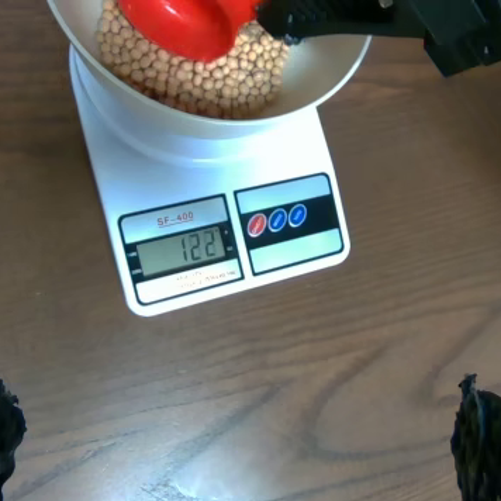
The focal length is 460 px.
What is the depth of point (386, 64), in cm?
35.8
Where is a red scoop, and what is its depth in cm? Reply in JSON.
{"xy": [192, 27], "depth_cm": 23.7}
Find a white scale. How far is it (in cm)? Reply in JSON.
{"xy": [227, 224], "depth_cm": 28.6}
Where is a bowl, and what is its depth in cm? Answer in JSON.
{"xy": [327, 56], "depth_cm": 25.0}
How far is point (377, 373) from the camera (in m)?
0.320
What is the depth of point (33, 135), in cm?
28.1
